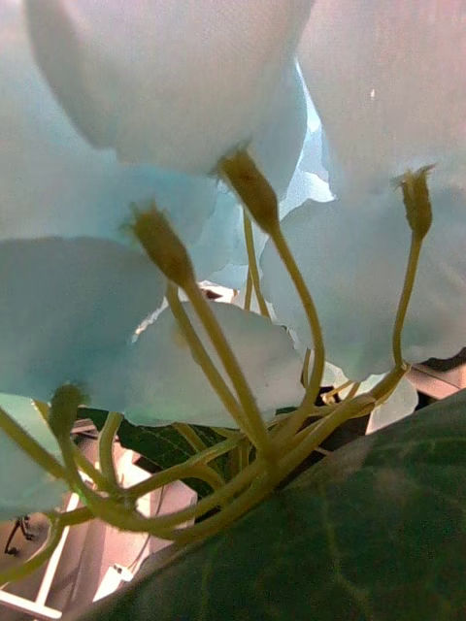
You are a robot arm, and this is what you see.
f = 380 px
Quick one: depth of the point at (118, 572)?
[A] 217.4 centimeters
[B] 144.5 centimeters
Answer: A
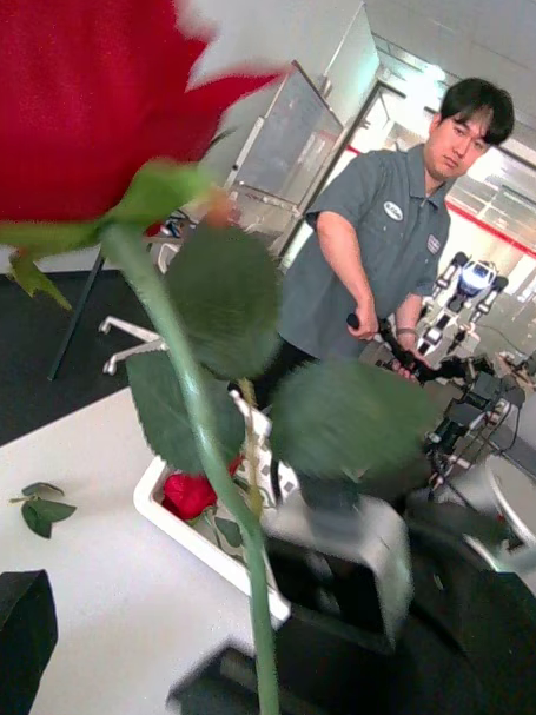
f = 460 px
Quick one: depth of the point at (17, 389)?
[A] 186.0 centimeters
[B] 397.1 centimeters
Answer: A
